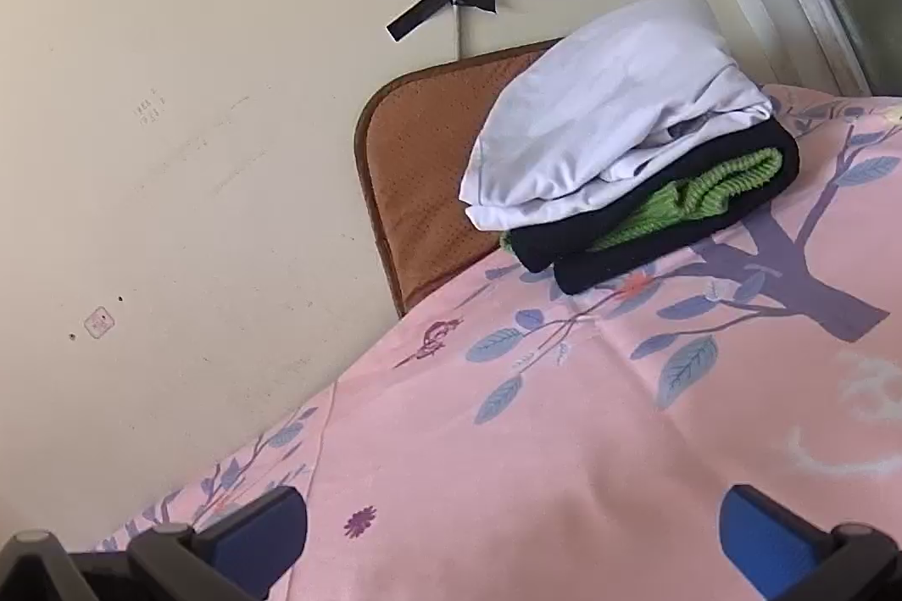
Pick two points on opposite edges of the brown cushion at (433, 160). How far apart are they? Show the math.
Physical size ≈ 22.8 cm
Endpoints: (395, 302), (460, 61)
Size in pixels = √((460 − 395)² + (302 − 61)²) = 250 px
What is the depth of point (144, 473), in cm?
57.9
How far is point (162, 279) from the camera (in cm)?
52.5
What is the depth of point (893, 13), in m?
0.435
